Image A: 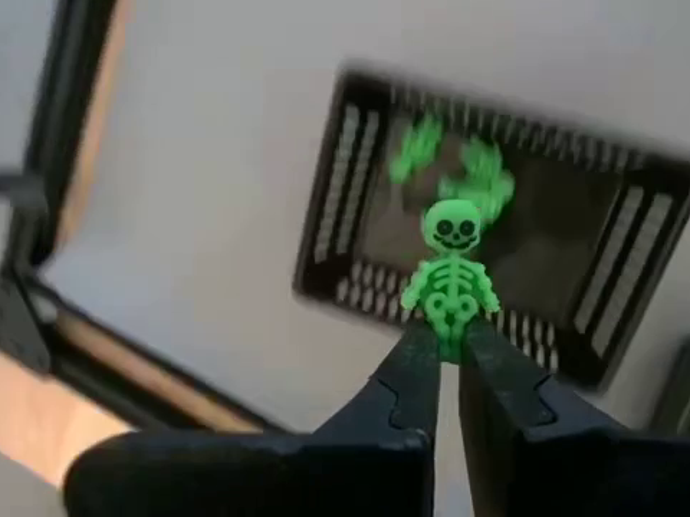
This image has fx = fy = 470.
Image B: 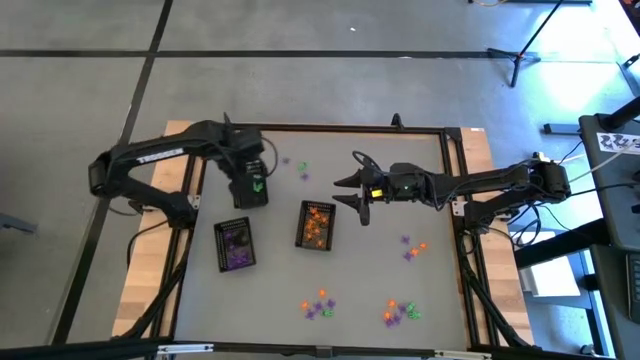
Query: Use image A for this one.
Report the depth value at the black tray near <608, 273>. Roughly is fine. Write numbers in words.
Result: twenty-one centimetres
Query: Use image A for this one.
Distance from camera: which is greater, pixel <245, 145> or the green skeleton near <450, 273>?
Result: pixel <245, 145>
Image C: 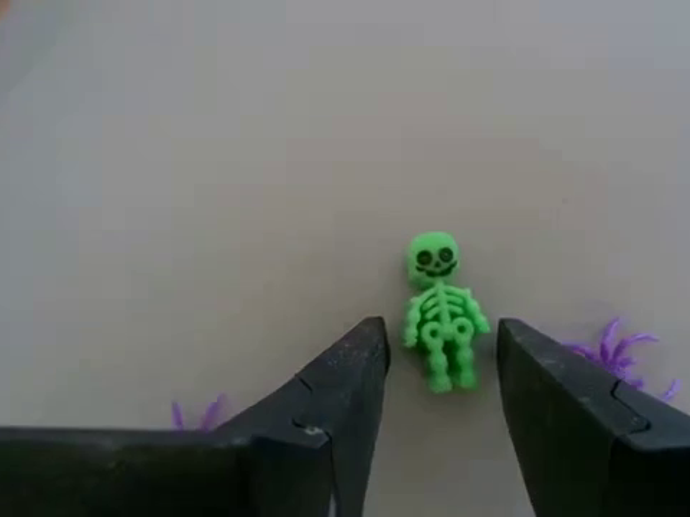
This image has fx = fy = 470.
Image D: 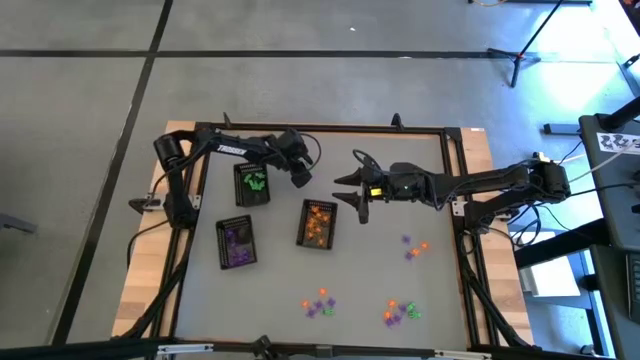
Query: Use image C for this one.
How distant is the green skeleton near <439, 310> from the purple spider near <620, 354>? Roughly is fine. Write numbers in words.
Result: four centimetres
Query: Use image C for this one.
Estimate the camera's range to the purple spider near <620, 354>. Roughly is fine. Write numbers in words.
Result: ten centimetres
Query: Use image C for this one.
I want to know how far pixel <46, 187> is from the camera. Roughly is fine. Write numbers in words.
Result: eleven centimetres
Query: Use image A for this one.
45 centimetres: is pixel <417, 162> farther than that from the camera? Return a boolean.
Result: false
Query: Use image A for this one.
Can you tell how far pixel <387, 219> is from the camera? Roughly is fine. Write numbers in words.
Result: twenty-six centimetres
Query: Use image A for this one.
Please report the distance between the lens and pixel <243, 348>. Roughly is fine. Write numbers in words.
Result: thirty-one centimetres
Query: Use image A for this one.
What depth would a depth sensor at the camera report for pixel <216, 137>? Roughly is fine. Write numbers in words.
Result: twenty-nine centimetres
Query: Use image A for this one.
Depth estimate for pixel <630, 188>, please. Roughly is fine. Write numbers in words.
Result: twenty-one centimetres
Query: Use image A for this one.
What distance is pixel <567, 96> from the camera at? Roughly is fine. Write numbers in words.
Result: twenty-three centimetres
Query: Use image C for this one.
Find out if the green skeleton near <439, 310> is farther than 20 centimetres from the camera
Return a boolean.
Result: false
